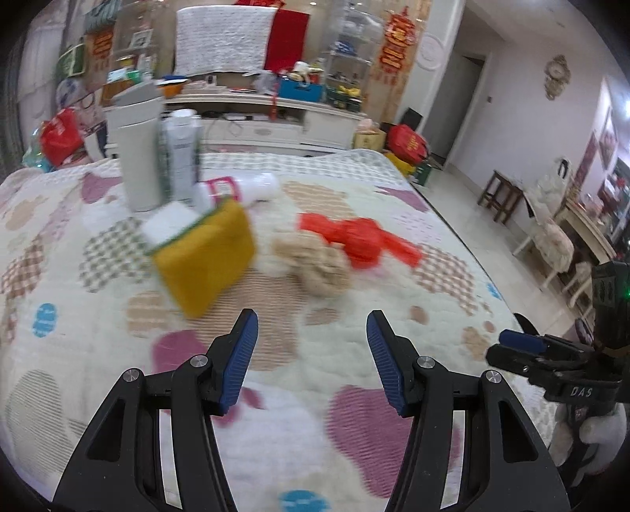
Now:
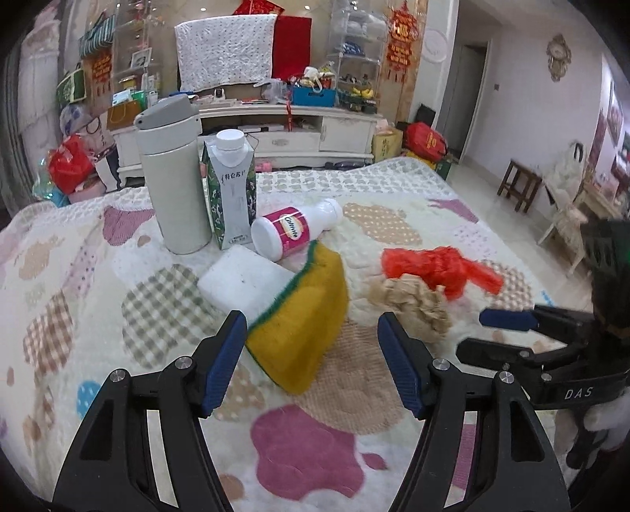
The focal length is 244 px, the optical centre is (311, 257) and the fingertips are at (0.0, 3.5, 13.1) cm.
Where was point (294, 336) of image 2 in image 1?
[186, 259]
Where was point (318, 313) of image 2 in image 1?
[212, 247]
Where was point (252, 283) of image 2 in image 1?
[176, 227]
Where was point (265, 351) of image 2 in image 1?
[162, 267]
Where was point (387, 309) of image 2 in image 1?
[288, 262]
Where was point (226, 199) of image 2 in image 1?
[175, 166]
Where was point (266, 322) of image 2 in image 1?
[166, 246]
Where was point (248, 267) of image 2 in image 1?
[178, 216]
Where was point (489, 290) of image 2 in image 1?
[407, 263]
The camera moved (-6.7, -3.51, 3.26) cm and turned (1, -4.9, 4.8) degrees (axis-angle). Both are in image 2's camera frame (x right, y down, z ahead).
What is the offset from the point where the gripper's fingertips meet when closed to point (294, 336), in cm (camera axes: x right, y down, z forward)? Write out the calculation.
Same point in image 1: (186, 259)
Lens distortion: too large to triangulate
Depth by eye: about 13.4 cm
Right of the camera: about -1.0 cm
Down from the camera: about 4.5 cm
From the fingertips = (right, down, depth) - fingertips = (-1.0, 4.5, 13.4) - (0.0, 3.5, 13.1) = (-1.0, 1.0, 0.3) cm
If I closed now, would that point be between the fingertips? maybe
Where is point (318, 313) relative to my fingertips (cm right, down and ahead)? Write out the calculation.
Same point in image 1: (212, 247)
Lens distortion: too large to triangulate
Depth by eye: about 15.0 cm
Right of the camera = (x - centre x) * depth / focal length = (318 - 311) * 15.0 / 244 = 0.4 cm
Down from the camera = (y - centre y) * depth / focal length = (313 - 257) * 15.0 / 244 = 3.4 cm
From the fingertips = (right, down, depth) - fingertips = (0.4, 3.4, 15.0) - (0.0, 3.5, 13.1) = (0.4, -0.1, 1.9) cm
If I closed now, would that point be between the fingertips? no
